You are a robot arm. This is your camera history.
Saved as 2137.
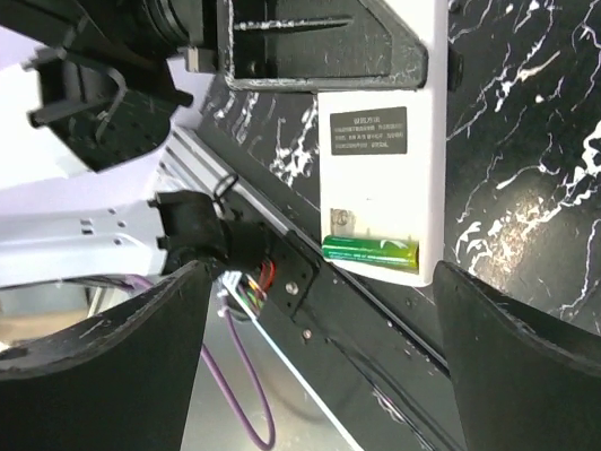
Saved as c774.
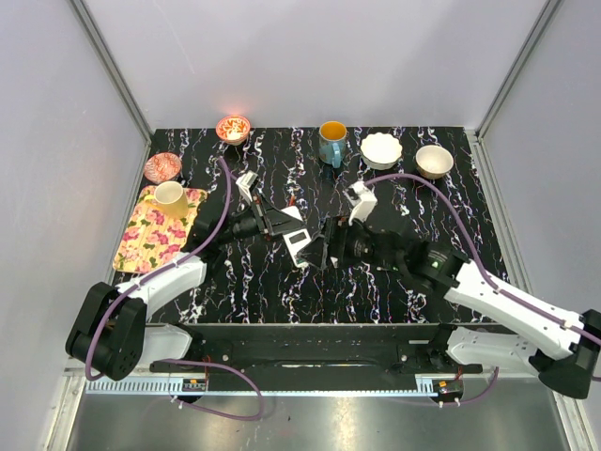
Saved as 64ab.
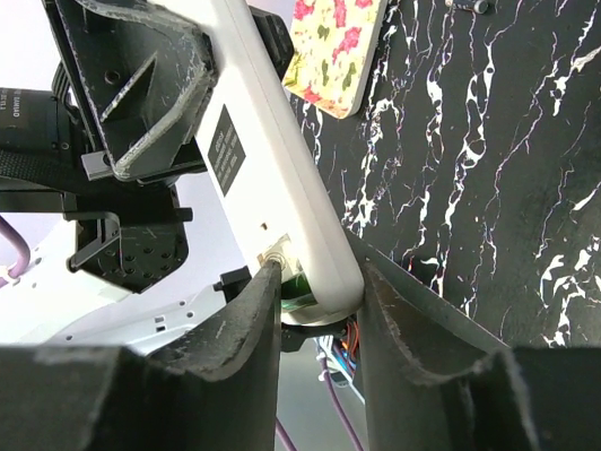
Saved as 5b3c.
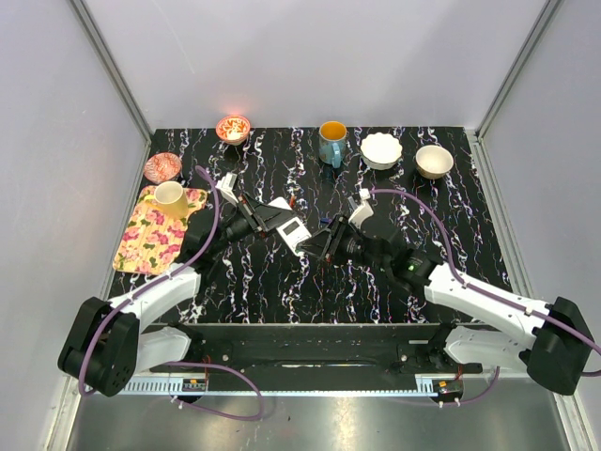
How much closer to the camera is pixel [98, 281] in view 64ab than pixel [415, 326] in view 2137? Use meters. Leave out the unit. 0.094
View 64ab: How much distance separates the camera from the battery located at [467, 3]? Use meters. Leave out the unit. 0.357
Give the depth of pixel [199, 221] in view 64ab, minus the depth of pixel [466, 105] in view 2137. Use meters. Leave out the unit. 0.360
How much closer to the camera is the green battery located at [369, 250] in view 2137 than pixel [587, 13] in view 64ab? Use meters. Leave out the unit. 0.100
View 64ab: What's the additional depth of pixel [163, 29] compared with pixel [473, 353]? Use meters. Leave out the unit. 0.058
